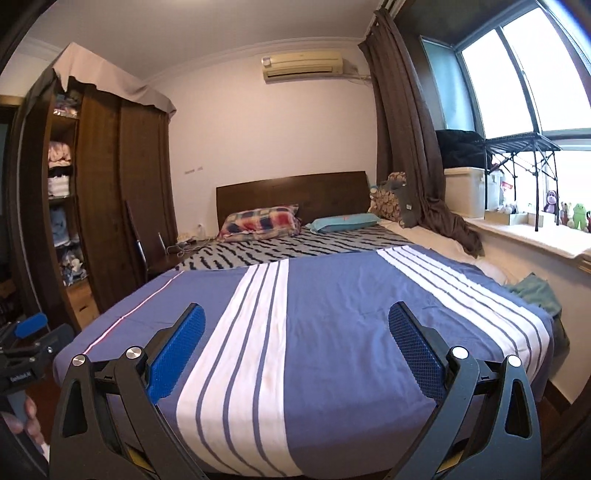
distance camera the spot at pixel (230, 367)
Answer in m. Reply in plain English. Its depth is about 0.41 m.
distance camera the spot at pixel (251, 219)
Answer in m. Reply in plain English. Its depth is about 1.83 m.
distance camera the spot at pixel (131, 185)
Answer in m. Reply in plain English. Its depth is about 1.54 m.
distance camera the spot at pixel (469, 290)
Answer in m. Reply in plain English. Its depth is about 0.56 m.
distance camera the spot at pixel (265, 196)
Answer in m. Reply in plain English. Its depth is about 2.13 m.
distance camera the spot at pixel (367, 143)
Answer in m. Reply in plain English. Its depth is about 2.06 m.
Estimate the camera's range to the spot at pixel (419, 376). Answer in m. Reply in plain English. Roughly 0.07 m.
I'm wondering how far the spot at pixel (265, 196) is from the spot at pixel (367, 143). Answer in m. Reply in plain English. Roughly 1.16 m in a straight line.
